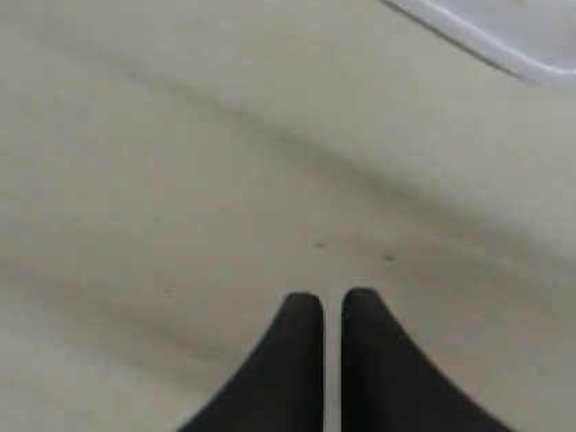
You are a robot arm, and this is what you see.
For this image, determine the depth of pixel 329,188.
184mm
Check the photo: how much farther is pixel 506,244 than pixel 417,407?
107mm
please estimate depth for pixel 171,106
179mm
Please verify whether the lens is less than 300mm from pixel 126,175.
yes
What distance is there between pixel 171,106 and pixel 53,26?
36mm
Next, the distance between pixel 243,94 and pixel 506,244.
82mm
